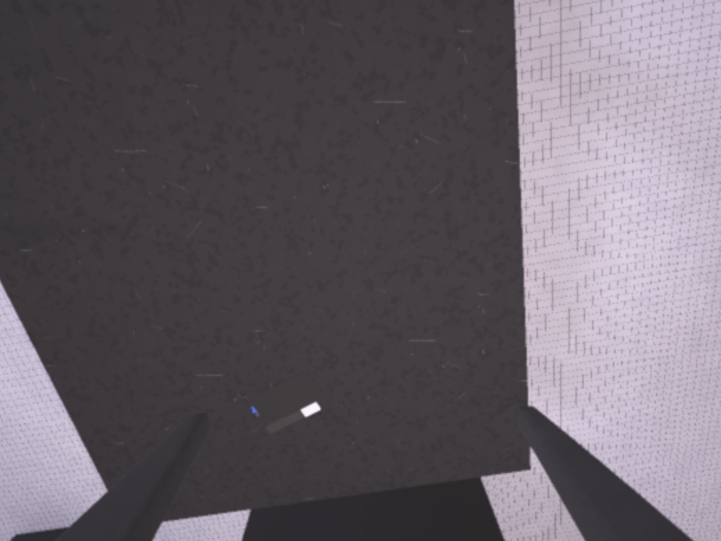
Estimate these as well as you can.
Query: What's the camera depth reading for the surface at [473, 115]?
Result: 14.1in
Query: Can you tell how much farther the camera is from the surface at [709, 265] than from the surface at [497, 31]?
Result: 32.8in
Query: The surface at [556, 405] and the surface at [180, 214]: which of them is farther from the lens?
Result: the surface at [556, 405]
Query: Need depth of the surface at [60, 337] from the camera.
Result: 16.5in
